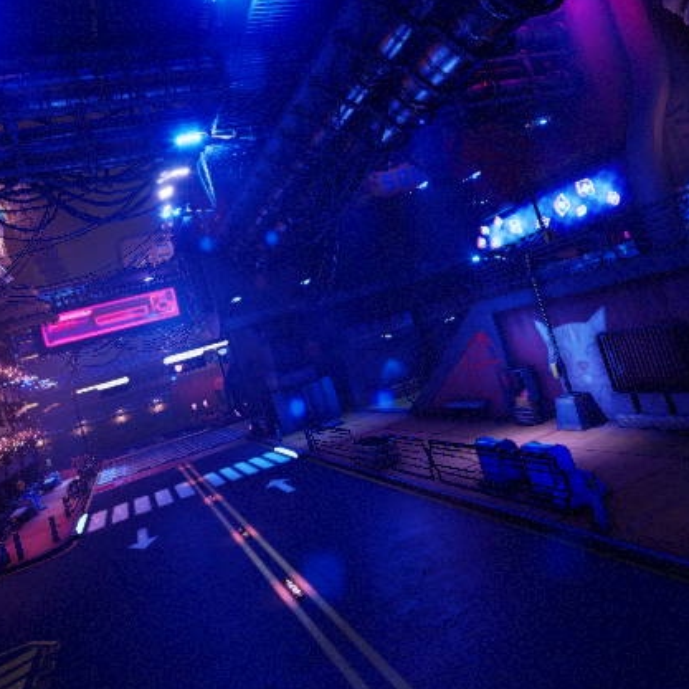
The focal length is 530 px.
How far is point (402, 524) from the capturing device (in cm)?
1417

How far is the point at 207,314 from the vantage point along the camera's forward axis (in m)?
33.0

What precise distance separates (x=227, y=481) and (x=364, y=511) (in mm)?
11184

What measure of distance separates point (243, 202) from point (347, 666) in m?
19.5

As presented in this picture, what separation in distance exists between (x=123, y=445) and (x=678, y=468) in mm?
60309

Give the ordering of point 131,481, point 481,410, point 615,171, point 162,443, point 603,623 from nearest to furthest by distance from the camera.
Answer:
point 603,623
point 481,410
point 615,171
point 131,481
point 162,443

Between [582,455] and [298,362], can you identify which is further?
[298,362]

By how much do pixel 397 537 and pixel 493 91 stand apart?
75.8 ft

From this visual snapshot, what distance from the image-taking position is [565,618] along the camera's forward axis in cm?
875

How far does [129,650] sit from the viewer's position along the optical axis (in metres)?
11.0

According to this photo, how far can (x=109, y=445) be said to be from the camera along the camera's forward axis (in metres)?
64.3

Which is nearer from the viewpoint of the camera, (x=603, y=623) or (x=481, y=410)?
(x=603, y=623)

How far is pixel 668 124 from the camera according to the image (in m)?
28.0

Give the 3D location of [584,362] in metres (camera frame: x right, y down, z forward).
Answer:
(7.57, 0.51, 18.17)

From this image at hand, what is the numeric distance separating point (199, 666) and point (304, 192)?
1668 centimetres

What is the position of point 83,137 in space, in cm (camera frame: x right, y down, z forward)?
(-1026, -811, 1917)

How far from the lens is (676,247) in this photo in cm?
1440

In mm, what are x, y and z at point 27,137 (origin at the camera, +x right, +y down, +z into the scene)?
(-12577, -8184, 19100)

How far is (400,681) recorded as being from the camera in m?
8.16

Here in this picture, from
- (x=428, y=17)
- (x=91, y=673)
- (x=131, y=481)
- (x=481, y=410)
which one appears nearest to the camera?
(x=91, y=673)

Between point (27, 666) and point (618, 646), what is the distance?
1162 centimetres

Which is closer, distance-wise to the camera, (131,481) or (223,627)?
(223,627)

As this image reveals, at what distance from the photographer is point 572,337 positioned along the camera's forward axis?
60.0 ft
